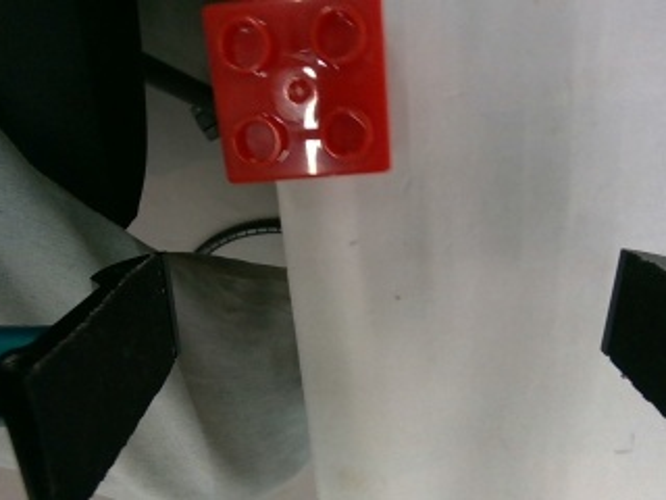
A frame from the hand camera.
**Question:** Camera-to-point at (140, 473) range? Tell me briefly.
**Answer:** The point at (140, 473) is at a depth of 0.251 metres.

**Question:** What's the z-distance of the point at (103, 217) from the camera? Use a full sentence.
**Answer:** Looking through the camera, the point at (103, 217) is about 0.258 metres away.

**Question:** Which is closer: the point at (379, 365), the point at (232, 432)? Use a full sentence.
**Answer:** Looking at the point at (379, 365) and the point at (232, 432), what sits nearer the lens is the point at (379, 365).

**Question:** Of the point at (209, 471) and the point at (290, 257), which sits deeper in the scene? Use a full sentence.
**Answer:** In this photo, of the point at (209, 471) and the point at (290, 257), the more distant one is the point at (209, 471).

